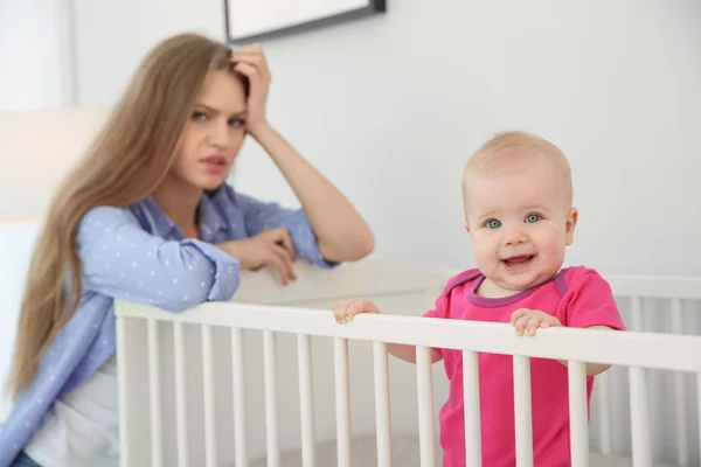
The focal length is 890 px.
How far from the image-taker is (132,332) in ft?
3.96

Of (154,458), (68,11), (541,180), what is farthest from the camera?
(68,11)

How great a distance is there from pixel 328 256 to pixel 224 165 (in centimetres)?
21

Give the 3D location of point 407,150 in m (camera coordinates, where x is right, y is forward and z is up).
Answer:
(0.10, 1.61, 0.15)

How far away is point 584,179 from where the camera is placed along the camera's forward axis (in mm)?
1334

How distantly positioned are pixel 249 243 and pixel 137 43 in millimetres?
1214

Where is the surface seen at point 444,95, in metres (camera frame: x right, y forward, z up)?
(0.16, 1.54, 0.24)

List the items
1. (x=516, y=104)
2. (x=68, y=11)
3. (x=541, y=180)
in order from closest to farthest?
(x=541, y=180) → (x=516, y=104) → (x=68, y=11)

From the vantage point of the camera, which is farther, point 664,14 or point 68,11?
point 68,11

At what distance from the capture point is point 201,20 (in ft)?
6.82

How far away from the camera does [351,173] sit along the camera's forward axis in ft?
5.71

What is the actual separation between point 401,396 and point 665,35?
2.14ft

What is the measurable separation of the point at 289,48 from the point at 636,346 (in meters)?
1.34

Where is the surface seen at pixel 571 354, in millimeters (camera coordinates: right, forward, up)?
(168, 678, -92)

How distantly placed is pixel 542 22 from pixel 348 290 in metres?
0.50

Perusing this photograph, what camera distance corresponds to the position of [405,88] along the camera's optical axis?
5.27 ft

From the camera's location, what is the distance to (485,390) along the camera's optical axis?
0.88 metres

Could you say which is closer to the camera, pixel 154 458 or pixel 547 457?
pixel 547 457

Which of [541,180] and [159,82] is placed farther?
[159,82]

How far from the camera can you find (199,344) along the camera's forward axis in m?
1.22

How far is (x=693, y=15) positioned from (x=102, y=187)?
83 centimetres

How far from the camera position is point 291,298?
4.25 ft

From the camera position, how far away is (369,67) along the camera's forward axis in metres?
1.67
